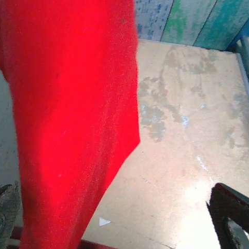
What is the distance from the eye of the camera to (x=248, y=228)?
71 millimetres

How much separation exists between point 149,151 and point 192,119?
9.6cm

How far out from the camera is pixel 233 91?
1.242ft

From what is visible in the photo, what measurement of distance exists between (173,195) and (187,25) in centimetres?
36.8

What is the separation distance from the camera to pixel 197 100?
1.170ft

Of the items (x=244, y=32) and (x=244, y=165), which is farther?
(x=244, y=32)

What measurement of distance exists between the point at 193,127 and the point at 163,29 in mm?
261

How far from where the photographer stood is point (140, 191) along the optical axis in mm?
268

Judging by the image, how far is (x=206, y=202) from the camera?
27.3 cm

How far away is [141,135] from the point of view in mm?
309

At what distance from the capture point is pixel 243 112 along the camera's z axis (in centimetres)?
35.7

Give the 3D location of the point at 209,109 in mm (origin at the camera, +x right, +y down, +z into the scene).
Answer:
(143, -25, 351)

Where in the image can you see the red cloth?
(70,103)

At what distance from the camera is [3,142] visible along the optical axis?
27.5cm

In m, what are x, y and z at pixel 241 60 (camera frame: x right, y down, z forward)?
(0.253, -0.137, 0.450)

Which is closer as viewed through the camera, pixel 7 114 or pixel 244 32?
pixel 7 114

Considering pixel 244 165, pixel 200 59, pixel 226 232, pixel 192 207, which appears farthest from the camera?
pixel 200 59

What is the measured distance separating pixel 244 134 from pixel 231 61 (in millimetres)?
166
